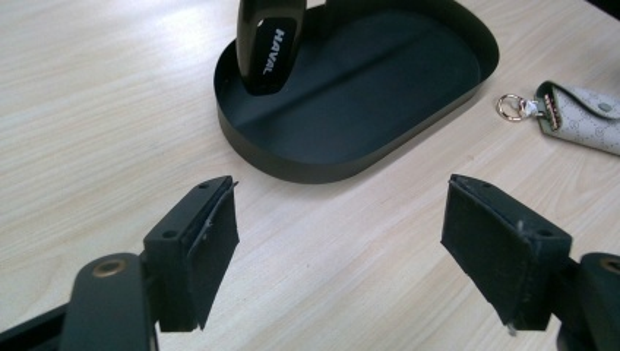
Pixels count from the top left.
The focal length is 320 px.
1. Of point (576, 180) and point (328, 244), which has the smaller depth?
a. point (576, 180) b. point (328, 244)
b.
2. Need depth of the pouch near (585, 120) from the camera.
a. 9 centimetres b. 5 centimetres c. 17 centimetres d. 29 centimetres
d.
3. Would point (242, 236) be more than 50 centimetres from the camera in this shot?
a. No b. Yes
a.
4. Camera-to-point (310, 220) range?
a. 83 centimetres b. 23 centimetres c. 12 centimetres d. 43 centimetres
b.
